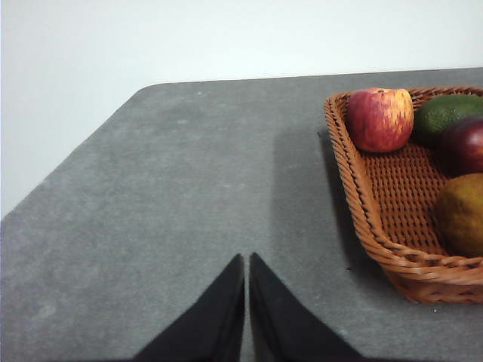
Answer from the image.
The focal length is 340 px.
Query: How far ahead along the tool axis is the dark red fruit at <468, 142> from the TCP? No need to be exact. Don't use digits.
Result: Eight inches
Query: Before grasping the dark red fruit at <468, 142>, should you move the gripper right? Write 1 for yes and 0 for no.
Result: 1
